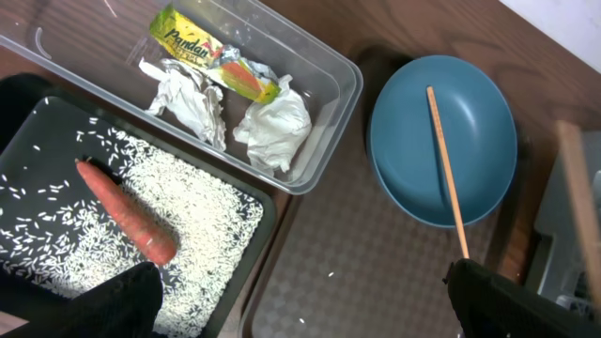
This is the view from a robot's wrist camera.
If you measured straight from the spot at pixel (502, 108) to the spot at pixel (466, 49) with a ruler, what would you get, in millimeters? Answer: Approx. 112mm
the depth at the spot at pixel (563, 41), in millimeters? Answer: Approx. 475mm
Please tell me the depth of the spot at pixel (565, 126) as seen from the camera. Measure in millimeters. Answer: Approx. 474mm
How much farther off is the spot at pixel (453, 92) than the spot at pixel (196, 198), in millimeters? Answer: Approx. 70mm
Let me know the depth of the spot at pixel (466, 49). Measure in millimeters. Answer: Approx. 433mm
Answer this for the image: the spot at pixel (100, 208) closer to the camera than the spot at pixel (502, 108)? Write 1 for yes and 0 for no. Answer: 1
